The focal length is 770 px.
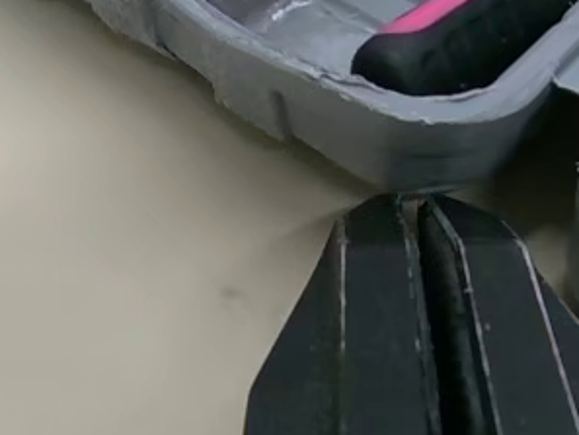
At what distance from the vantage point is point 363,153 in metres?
0.090

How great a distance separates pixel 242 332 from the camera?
3.69 inches

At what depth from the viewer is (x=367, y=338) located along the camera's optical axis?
6.5 cm

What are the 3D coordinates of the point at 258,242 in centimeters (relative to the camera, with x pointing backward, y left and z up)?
(-10.2, 0.4, -0.4)

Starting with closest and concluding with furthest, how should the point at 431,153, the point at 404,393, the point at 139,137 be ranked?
the point at 404,393
the point at 431,153
the point at 139,137

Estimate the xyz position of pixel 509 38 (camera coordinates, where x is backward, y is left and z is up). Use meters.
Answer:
(-0.097, -0.028, 0.023)

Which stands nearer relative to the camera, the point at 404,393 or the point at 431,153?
the point at 404,393

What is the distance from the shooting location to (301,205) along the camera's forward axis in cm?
10.5

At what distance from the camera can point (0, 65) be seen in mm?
122

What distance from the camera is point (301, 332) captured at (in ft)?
0.230

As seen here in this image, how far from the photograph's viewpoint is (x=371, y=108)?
0.082 metres

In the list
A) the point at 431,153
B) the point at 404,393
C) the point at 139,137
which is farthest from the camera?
the point at 139,137

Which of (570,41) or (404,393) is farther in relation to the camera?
(570,41)

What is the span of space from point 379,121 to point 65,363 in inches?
1.86

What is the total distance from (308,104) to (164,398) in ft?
0.125

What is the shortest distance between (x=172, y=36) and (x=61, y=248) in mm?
32

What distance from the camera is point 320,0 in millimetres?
120

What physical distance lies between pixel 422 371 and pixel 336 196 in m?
0.048

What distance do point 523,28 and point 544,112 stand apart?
0.013 m

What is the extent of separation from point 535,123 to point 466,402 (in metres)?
0.044

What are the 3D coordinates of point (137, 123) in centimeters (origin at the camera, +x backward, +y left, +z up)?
(-11.5, 2.2, 1.3)

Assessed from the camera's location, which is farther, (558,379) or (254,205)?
(254,205)

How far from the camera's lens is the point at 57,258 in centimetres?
10.2
